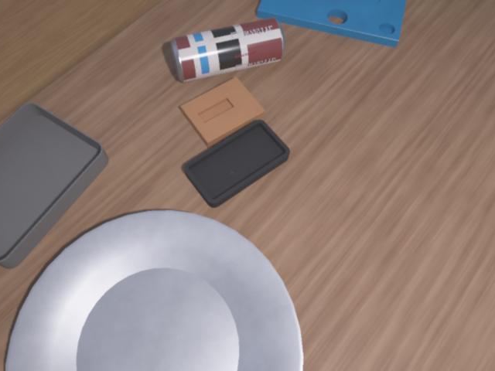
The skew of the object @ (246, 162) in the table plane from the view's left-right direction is 37 deg.
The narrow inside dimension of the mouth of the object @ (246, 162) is 4.9 centimeters.
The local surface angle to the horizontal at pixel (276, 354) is 20 deg.
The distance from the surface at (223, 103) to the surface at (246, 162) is 8.6 centimeters.
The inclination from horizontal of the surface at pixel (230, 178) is 0 deg.
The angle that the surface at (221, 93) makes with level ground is 0 deg.
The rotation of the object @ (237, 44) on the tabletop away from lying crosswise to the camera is 17 deg.
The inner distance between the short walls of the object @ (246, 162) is 10.2 centimeters.
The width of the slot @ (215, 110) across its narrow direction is 1.6 centimeters.
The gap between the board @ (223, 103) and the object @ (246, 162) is 0.6 centimeters.
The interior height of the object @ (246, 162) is 0.8 centimeters.
